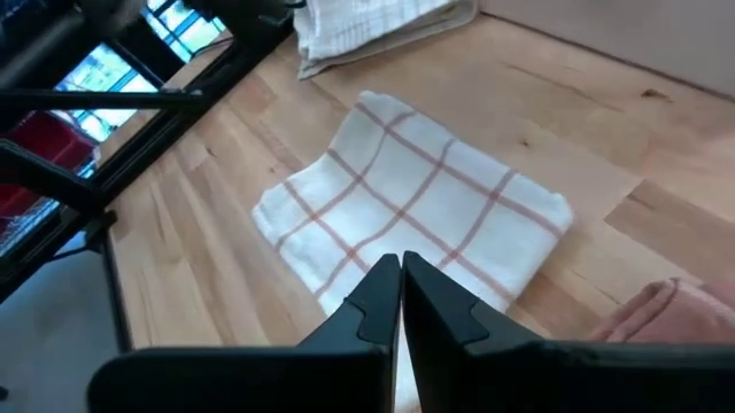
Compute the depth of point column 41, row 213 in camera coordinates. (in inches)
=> 23
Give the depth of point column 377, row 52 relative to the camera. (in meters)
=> 0.47
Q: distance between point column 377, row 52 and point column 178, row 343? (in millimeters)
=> 407
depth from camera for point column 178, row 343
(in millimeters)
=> 381
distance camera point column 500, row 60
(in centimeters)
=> 38
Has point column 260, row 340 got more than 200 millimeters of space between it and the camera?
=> Yes
